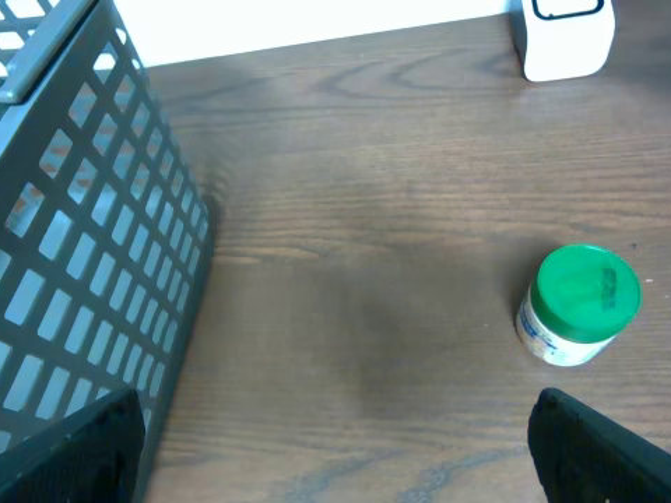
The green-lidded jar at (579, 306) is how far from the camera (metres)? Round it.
Estimated at 0.30 metres.

